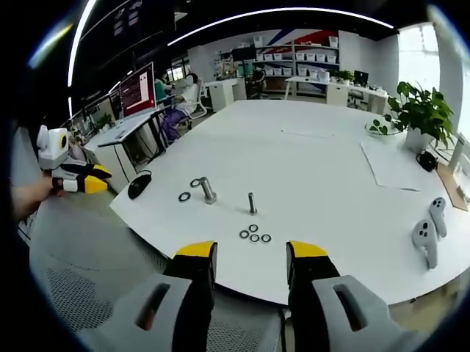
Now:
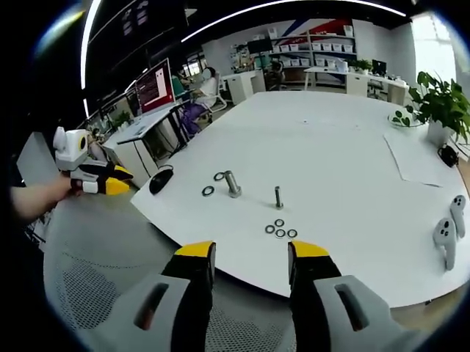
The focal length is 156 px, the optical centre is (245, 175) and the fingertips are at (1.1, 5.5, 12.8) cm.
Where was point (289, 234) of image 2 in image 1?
[263, 239]
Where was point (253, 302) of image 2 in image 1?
[234, 307]
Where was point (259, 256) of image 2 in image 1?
[235, 260]
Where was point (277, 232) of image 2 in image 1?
[252, 237]
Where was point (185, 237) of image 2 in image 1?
[162, 241]
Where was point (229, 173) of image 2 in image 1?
[205, 179]
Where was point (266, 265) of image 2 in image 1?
[243, 269]
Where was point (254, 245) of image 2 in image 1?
[229, 249]
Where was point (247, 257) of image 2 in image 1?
[223, 262]
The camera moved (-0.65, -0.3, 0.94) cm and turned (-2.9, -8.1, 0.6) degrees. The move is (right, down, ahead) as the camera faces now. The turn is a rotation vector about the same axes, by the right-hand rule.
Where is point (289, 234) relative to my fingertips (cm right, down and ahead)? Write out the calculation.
In image 1: (263, 239)
Lens distortion: small
Without the rotation = (263, 239) rotated by (2.9, 8.1, -0.6) degrees = (286, 231)
Parallax in x = 286 - 289 = -3 px, too small to triangulate
Depth by eye ≈ 26.6 cm
Right of the camera ≈ 8.2 cm
Down from the camera ≈ 10.9 cm
From the fingertips = (right, down, depth) - fingertips = (8.2, 10.9, 26.6) - (1.1, 5.5, 12.8) = (7.1, 5.4, 13.8) cm
Between the fingers? no
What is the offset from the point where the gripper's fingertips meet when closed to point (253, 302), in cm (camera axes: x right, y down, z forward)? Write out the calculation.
In image 1: (234, 307)
Lens distortion: too large to triangulate
Depth by eye ≈ 19.1 cm
Right of the camera ≈ 1.4 cm
Down from the camera ≈ 20.7 cm
From the fingertips = (right, down, depth) - fingertips = (1.4, 20.7, 19.1) - (1.1, 5.5, 12.8) = (0.3, 15.2, 6.3) cm
Between the fingers? no
